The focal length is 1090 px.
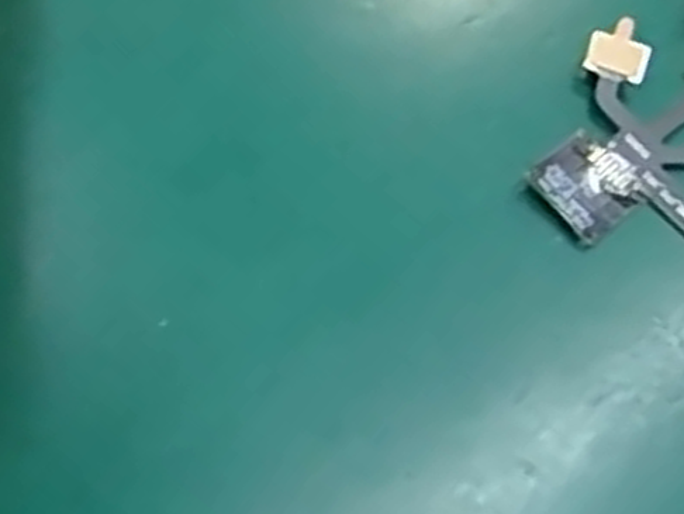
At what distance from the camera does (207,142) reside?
0.473m

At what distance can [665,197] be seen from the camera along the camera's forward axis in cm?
14.1

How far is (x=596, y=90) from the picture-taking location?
0.145 meters

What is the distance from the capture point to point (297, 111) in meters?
0.434
